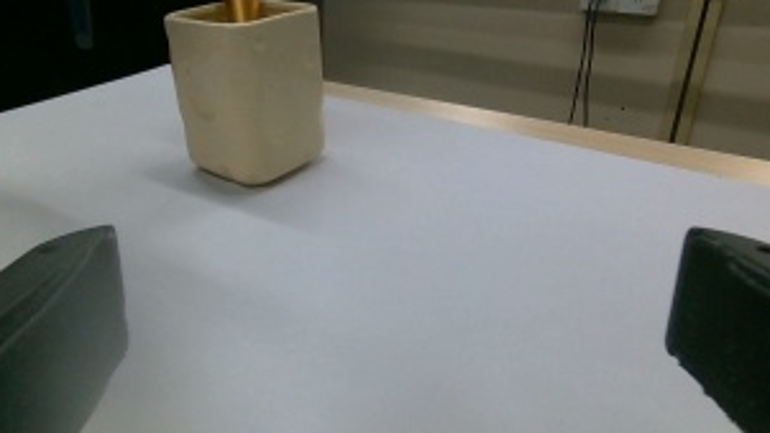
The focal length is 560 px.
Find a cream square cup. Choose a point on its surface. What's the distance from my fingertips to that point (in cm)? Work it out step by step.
Where the fingertips would meet: pixel (388, 239), depth ≈ 11.2 cm
Cream square cup: pixel (244, 65), depth ≈ 33.2 cm
Ahead = object depth − fingertip depth = 33.2 − 11.2 = 22.0 cm
Right of the fingertips ≈ -6.8 cm
Down from the fingertips ≈ -9.1 cm
Distance = √(ahead² + right² + down²) = √(22.0² + (-6.8)² + (-9.1)²) = 24.8 cm
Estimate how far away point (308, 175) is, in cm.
39.0
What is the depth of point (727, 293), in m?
0.078
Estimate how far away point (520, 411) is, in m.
0.205
